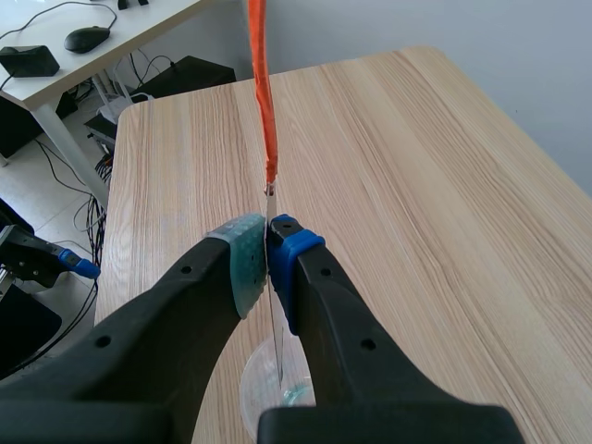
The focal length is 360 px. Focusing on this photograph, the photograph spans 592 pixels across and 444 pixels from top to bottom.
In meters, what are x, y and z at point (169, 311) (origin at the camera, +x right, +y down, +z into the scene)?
(-0.027, 0.019, 0.074)

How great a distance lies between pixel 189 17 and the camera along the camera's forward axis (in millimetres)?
873

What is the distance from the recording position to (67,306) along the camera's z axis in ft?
3.954

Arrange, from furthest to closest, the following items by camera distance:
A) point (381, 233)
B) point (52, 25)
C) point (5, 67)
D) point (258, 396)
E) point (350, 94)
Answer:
point (52, 25) > point (5, 67) > point (350, 94) > point (381, 233) > point (258, 396)

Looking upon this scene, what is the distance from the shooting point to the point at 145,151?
571 millimetres

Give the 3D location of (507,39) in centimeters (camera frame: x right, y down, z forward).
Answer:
(43.0, -37.9, 74.7)

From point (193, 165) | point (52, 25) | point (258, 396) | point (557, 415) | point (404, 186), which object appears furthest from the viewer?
point (52, 25)

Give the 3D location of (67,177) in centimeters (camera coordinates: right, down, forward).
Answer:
(-106.1, -19.4, 161.7)

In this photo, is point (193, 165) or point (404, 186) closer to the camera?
point (404, 186)

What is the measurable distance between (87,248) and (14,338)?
1.912ft

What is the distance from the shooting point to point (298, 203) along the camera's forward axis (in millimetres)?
481

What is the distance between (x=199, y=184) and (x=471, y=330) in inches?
15.24

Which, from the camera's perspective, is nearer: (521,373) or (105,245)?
(521,373)

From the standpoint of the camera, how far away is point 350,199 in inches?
18.77

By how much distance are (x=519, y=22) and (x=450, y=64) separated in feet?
0.686

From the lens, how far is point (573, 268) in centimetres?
38.8

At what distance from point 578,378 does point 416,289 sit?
15.9cm

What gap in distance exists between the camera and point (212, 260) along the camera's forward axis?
0.306 ft

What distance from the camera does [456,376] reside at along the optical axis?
0.333 m

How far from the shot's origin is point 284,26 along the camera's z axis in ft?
3.853

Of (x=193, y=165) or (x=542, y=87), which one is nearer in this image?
(x=193, y=165)

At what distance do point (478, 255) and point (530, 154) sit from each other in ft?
0.654

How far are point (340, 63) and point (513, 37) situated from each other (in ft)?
1.233
